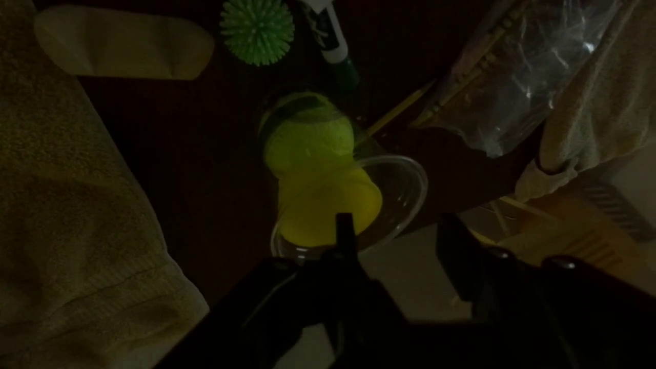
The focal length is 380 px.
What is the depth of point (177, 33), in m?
0.19
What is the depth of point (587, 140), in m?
0.49
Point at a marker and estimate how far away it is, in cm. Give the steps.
Location: (331, 38)
Endpoints: (318, 47), (345, 38)
Apparent size = sqrt((345 - 318)**2 + (47 - 38)**2) = 28 px
Physical size ~ 1.7 cm
Depth = focal length * physical size / apparent size = 380 * 1.7 / 28 = 23.1 cm
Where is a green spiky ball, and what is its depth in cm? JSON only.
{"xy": [257, 32], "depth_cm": 19.6}
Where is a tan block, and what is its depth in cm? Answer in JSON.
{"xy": [125, 43], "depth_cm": 18.1}
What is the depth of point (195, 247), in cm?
34.0
